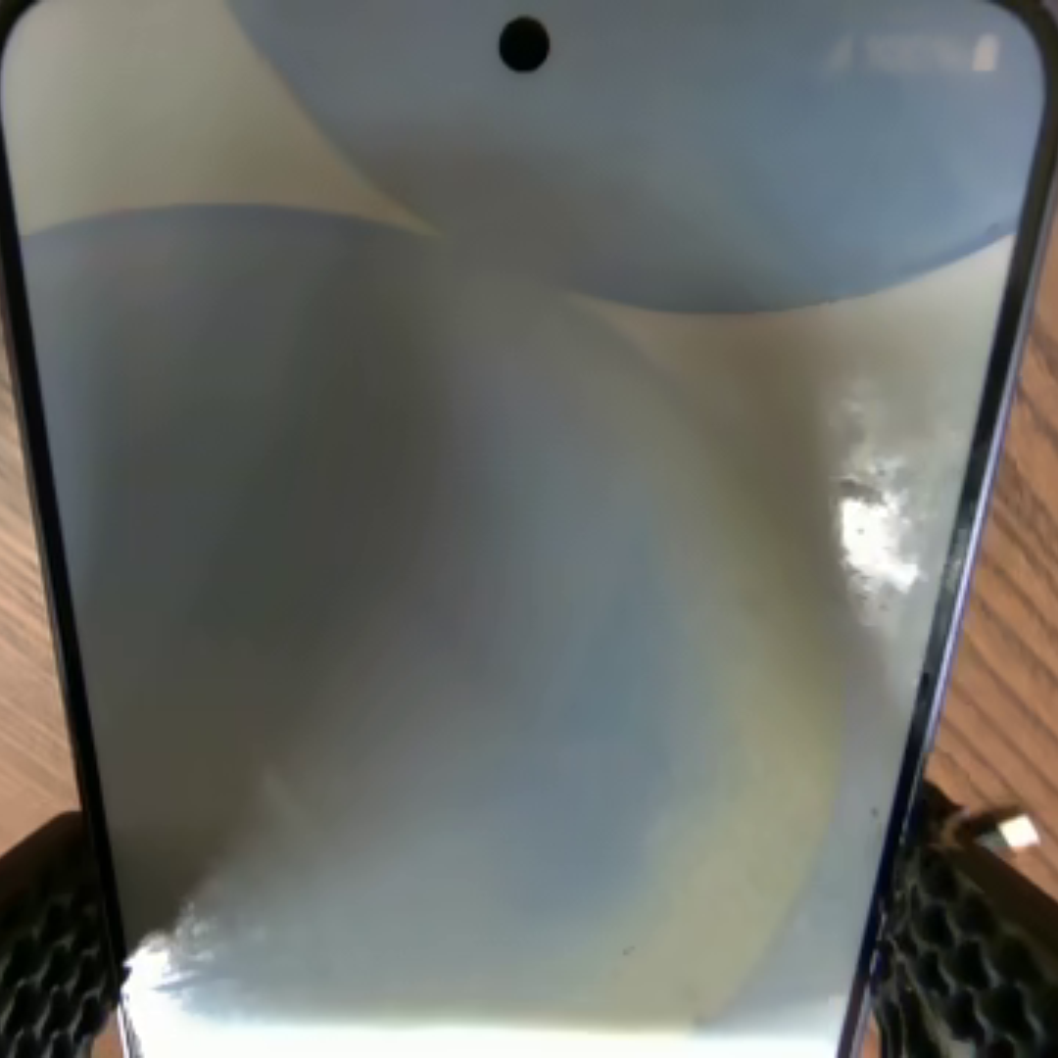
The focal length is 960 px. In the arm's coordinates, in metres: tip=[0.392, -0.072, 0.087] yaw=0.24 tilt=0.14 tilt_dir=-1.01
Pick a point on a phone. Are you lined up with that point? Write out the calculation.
Phone: at (521, 289)
Spot straight below the gripper: (445, 869)
Error right in the picture ≈ 0.006 m
Error up in the picture ≈ 0.057 m
Picture right, in the arm's axes = (cos(yaw), sin(yaw)) = (cos(0.24), sin(0.24)) = (0.971, 0.238)
Picture up, in the arm's axes = (-sin(yaw), cos(yaw)) = (-0.238, 0.971)
Move = error right × picture right + error up × picture up = 0.006 × (0.971, 0.238) + 0.057 × (-0.238, 0.971) = (-0.008, 0.057) m
Goal = tip + move = (0.392, -0.072) + (-0.008, 0.057) = (0.384, -0.015) m
Distance to move = √((-0.008)² + 0.057²) = 0.058 m
Lined up (within 0.02 m)? 0.058 ≥ 0.02, so no
